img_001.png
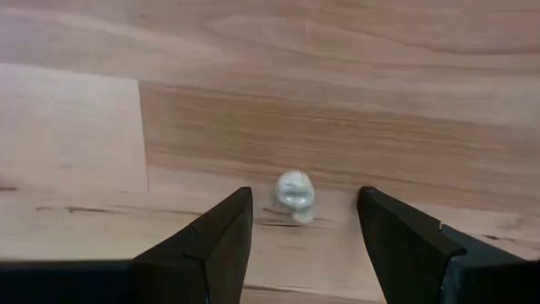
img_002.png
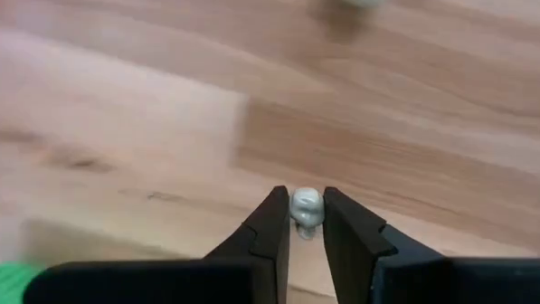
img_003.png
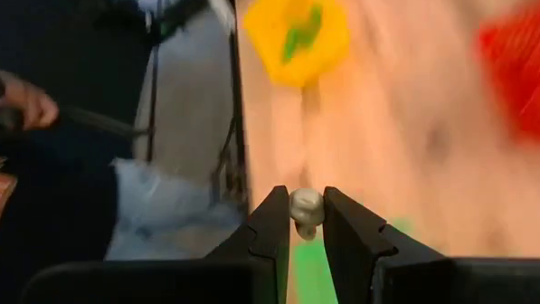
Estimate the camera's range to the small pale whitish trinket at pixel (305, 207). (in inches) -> About 3.8 in.
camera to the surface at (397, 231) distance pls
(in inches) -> About 2.7 in.
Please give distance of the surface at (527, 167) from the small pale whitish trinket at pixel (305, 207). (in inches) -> About 10.2 in.
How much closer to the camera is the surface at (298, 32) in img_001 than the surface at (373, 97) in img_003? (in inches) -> 10.4 in.
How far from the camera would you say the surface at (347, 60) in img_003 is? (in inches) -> About 15.1 in.
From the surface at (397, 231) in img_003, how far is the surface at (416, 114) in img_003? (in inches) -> About 11.1 in.
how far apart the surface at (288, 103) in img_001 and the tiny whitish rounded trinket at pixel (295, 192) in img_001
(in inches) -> About 1.3 in.
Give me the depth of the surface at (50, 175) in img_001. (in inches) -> About 4.5 in.
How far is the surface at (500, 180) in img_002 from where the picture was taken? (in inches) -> About 4.4 in.
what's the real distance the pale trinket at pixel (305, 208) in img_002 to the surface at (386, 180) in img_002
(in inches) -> About 1.6 in.
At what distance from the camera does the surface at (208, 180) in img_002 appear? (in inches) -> About 5.3 in.
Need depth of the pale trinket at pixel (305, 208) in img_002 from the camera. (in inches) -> About 4.0 in.
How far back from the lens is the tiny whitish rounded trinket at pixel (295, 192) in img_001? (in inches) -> About 4.1 in.
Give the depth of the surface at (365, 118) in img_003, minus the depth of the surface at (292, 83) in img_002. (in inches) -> 9.2 in.
